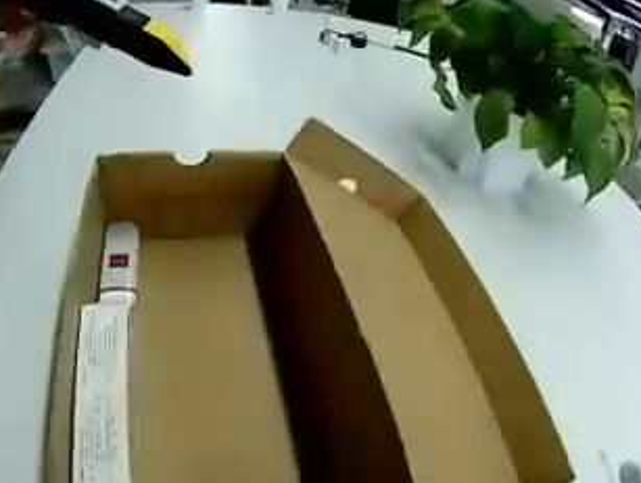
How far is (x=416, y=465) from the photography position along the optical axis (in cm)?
17.6

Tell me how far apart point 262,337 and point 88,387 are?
0.15 meters

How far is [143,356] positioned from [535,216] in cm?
55.8

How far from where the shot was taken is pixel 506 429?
11.13 inches

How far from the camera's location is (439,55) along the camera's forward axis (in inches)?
21.01

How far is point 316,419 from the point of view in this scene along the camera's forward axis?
25.8cm

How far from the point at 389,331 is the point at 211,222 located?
0.20m

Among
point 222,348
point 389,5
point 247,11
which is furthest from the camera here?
point 389,5

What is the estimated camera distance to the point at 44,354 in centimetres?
25.8

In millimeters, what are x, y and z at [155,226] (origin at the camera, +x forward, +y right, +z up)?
(360, -140, 15)

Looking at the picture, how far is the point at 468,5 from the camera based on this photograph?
0.46 metres

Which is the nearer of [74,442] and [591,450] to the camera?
[74,442]

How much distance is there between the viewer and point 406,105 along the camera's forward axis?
815 mm

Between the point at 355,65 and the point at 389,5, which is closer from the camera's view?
the point at 355,65

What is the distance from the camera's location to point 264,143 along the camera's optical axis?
562 millimetres

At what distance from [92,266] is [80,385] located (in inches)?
4.33

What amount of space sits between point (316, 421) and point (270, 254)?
155 mm

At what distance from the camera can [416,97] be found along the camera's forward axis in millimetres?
878

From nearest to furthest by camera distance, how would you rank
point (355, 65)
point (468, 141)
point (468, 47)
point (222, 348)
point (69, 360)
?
point (69, 360) < point (222, 348) < point (468, 47) < point (468, 141) < point (355, 65)

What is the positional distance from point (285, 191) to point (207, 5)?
1.34 meters

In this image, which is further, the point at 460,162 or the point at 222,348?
the point at 460,162

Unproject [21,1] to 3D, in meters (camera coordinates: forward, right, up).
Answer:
(0.219, -0.189, 0.178)

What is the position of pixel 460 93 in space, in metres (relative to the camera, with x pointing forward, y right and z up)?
(0.563, 0.197, 0.206)
